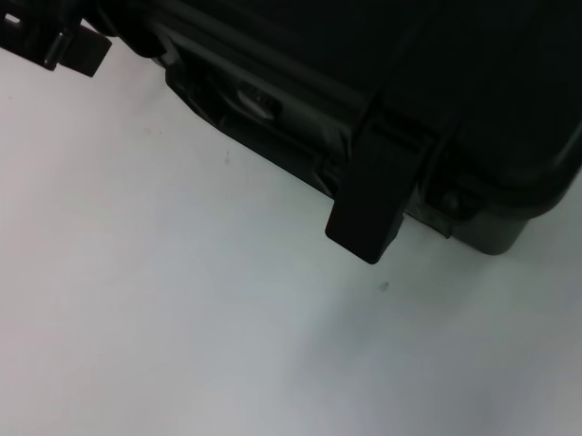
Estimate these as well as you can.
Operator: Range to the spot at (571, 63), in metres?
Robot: 0.198 m, roughly.
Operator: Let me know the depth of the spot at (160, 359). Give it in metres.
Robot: I'd estimate 0.315 m.
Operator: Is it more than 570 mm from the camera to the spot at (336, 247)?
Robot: No
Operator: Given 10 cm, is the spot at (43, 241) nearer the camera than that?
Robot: No
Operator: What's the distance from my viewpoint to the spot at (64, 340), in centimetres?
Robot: Depth: 33.0 cm.
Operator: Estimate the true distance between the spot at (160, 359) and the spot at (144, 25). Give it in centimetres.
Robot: That's roughly 17.1 cm.
